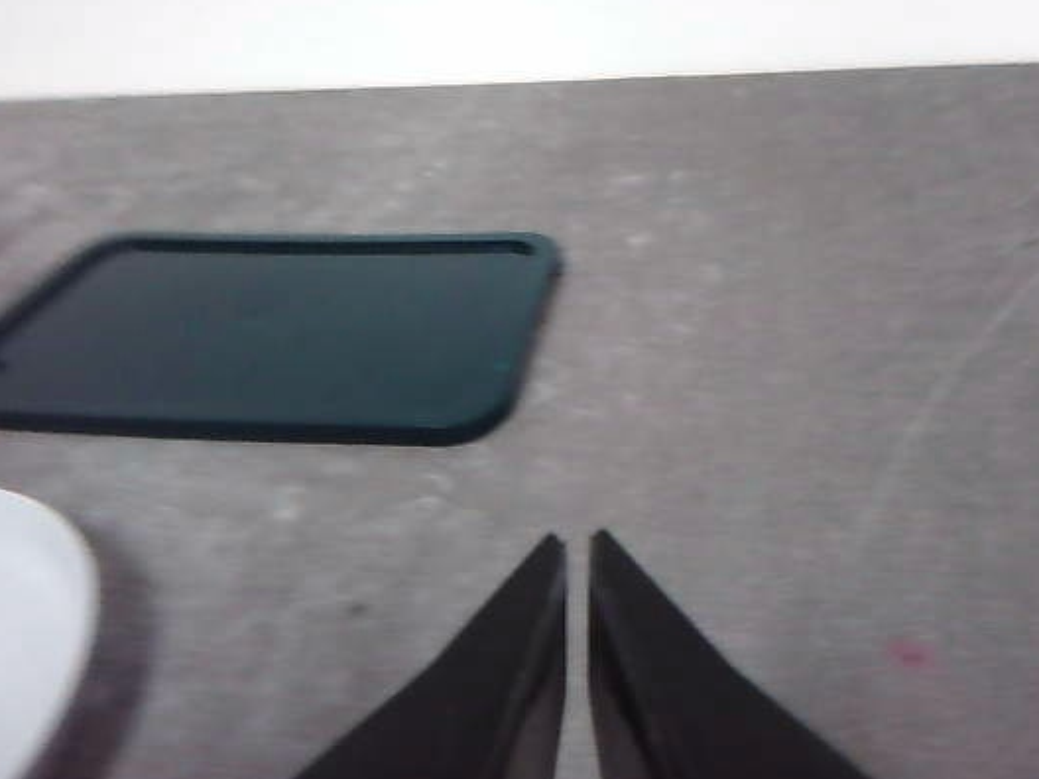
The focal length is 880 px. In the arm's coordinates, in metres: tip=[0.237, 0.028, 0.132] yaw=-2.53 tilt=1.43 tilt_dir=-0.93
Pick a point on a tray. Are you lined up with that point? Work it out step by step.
Tray: pixel (252, 339)
Spot straight below the gripper: below the image
Gap right in the image ≈ -0.160 m
Gap up in the image ≈ 0.259 m
Image right, in the arm's axes = (cos(yaw), sin(yaw)) = (cos(-2.53), sin(-2.53)) = (-0.819, -0.574)
Image up, in the arm's axes = (-sin(yaw), cos(yaw)) = (0.574, -0.819)
Move = gap right × image right + gap up × image up = -0.160 × (-0.819, -0.574) + 0.259 × (0.574, -0.819) = (0.280, -0.120) m
Goal = tip + move = (0.237, 0.028) + (0.280, -0.120) = (0.517, -0.092) m
Length of the move = √(0.280² + (-0.120)²) = 0.305 m
Lined up (within 0.02 m)? 0.305 ≥ 0.02, so no
